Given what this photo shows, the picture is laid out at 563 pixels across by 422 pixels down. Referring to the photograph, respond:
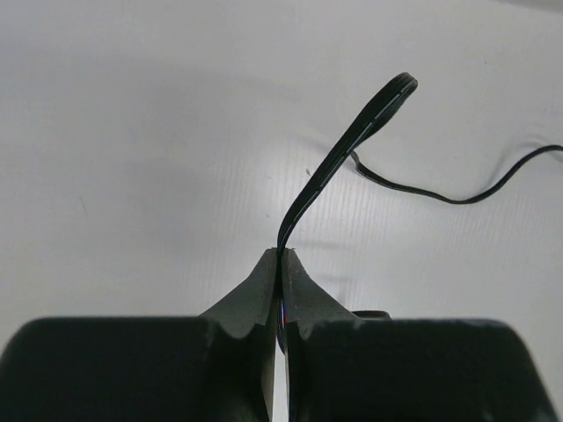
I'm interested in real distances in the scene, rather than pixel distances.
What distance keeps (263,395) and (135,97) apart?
10.46 inches

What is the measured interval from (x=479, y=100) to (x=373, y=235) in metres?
0.151

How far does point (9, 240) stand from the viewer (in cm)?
27.4

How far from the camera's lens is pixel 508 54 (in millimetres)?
297

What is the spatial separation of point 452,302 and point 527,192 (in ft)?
0.411

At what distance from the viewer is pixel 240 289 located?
0.097 m

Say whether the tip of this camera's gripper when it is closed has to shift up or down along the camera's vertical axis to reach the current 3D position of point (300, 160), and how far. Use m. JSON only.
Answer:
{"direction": "up", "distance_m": 0.064}

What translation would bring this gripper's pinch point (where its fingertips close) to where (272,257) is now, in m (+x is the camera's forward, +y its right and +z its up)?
(-0.020, -0.003, 0.002)

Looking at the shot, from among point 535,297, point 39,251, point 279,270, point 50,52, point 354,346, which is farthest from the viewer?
point 535,297

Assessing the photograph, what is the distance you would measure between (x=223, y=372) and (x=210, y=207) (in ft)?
0.842

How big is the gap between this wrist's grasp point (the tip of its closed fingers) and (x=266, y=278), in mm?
44

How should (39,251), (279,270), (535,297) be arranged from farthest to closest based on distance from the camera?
(535,297)
(39,251)
(279,270)

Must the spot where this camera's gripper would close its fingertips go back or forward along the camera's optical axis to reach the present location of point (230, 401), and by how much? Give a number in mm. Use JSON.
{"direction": "back", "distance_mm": 105}

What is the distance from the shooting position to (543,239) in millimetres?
332

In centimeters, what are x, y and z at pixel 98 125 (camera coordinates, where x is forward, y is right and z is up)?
(26.8, -14.5, 7.2)

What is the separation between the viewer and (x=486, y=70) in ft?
0.977

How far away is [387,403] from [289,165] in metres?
0.269

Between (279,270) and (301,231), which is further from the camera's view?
(301,231)

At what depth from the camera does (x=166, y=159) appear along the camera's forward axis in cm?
27.8

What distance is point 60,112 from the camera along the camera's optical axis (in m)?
0.263

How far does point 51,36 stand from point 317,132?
0.214 m

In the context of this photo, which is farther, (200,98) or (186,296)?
(186,296)

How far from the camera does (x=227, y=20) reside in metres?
0.267

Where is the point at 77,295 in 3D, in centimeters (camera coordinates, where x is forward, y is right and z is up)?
(28.8, -17.4, -6.7)

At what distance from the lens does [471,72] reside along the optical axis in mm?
296

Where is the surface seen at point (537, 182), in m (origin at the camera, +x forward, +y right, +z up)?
(0.321, 0.240, 0.032)

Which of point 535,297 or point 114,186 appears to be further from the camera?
point 535,297
